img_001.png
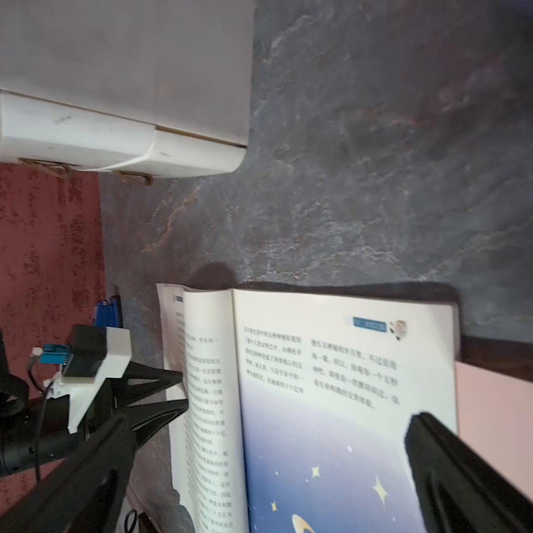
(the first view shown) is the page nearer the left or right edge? Right
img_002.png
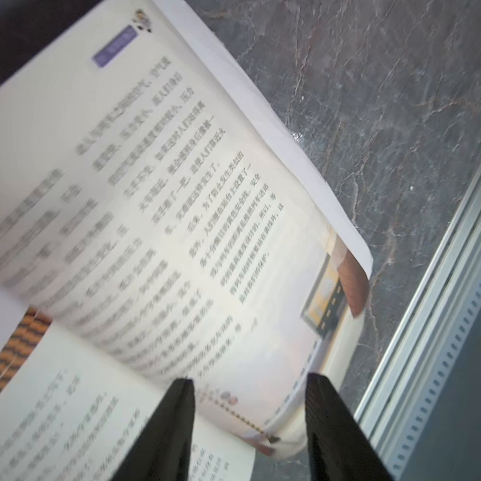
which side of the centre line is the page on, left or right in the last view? Left
